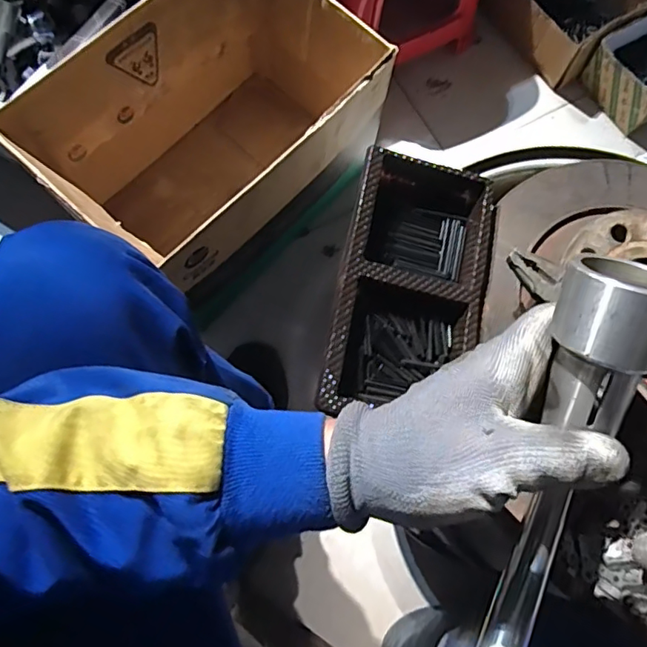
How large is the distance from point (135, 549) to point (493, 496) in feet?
0.497

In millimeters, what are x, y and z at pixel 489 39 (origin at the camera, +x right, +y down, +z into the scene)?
(283, -484, 859)

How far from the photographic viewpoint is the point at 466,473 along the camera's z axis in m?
0.217

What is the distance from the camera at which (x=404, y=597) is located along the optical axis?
2.362ft

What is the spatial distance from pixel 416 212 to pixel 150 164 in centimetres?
49.8

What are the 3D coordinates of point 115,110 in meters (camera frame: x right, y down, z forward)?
(-0.254, -0.261, 0.632)

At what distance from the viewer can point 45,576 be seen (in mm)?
245

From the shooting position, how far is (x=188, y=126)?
2.624 feet

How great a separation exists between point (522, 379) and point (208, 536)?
0.151 metres

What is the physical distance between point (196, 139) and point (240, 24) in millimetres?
204

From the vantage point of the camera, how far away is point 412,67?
85.1cm

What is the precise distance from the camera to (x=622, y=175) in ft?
1.544

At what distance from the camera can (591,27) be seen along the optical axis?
820mm

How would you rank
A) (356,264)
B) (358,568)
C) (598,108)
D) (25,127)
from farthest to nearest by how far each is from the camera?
(598,108)
(358,568)
(25,127)
(356,264)

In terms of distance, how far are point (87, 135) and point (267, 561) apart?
0.575 metres

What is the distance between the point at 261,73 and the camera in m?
0.821

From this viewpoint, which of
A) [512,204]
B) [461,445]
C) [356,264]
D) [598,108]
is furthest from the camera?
[598,108]

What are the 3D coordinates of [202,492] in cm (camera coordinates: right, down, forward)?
(-5.1, 7.0, 23.9)

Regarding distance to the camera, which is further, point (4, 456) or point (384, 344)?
point (384, 344)

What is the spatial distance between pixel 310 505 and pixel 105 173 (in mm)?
626

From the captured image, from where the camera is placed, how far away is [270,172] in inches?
21.77

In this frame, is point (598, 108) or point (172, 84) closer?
point (172, 84)
